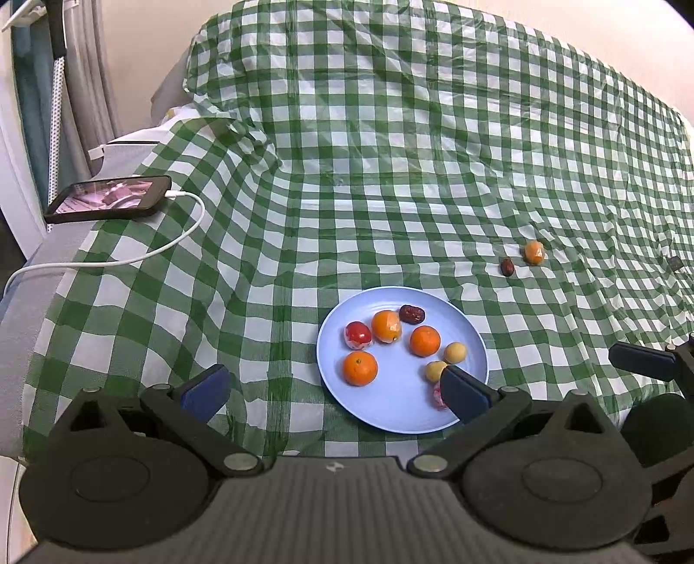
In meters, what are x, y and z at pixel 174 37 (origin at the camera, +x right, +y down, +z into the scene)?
(-0.456, -0.704, 0.608)

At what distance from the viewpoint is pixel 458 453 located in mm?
60

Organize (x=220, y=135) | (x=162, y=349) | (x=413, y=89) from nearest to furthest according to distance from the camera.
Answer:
(x=162, y=349) < (x=220, y=135) < (x=413, y=89)

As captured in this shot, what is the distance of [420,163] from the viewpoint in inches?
24.92

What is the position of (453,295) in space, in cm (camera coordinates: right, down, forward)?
(16.7, 1.1, 44.4)

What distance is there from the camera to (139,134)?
390mm

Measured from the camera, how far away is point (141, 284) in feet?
0.837

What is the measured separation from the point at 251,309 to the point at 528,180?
2.211 feet

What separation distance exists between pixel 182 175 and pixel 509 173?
673 millimetres

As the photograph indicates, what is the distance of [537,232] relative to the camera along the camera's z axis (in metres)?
0.555

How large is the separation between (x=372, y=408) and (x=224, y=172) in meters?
0.400

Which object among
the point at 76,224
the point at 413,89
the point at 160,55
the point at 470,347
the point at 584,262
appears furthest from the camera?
the point at 160,55

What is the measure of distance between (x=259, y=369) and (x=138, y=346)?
5.85 inches

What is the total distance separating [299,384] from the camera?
0.325 metres

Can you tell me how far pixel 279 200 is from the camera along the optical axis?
574 mm

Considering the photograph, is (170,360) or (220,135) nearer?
(170,360)

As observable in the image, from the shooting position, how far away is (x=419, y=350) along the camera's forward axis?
1.183 ft

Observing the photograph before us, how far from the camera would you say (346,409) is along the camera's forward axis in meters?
0.294

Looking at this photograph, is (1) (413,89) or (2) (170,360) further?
(1) (413,89)

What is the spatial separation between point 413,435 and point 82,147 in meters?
0.974

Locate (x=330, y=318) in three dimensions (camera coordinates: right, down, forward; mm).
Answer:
(-8, 36, 378)

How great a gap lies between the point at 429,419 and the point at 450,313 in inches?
5.78
